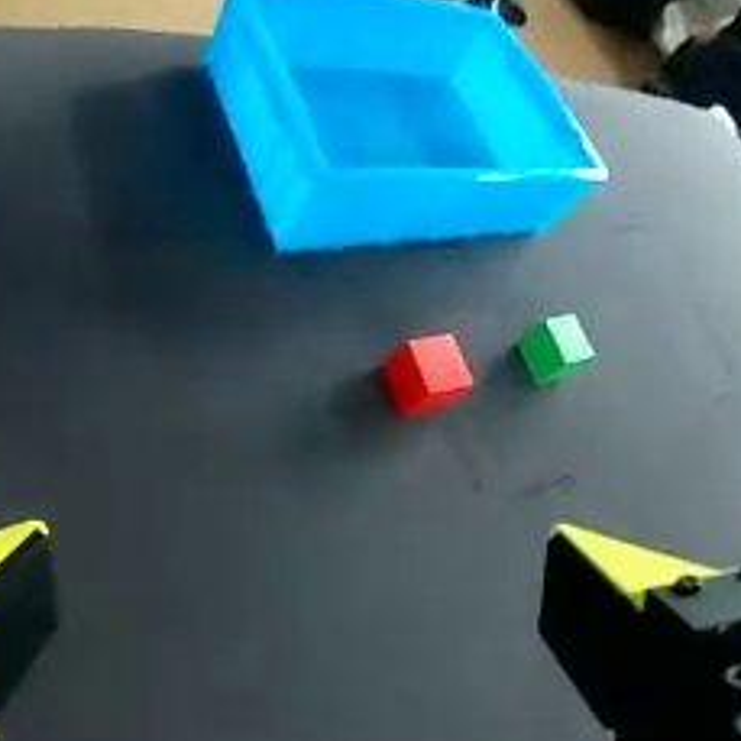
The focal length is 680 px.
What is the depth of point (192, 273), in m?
0.342
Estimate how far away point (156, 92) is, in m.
0.405
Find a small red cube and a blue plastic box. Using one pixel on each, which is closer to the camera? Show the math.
Small red cube: at (428, 376), depth ≈ 32.6 cm
Blue plastic box: at (389, 118), depth ≈ 46.5 cm
Depths: 32.6 < 46.5
Answer: small red cube
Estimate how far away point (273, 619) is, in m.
0.263
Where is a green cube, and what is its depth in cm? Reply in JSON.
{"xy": [558, 351], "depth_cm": 37.0}
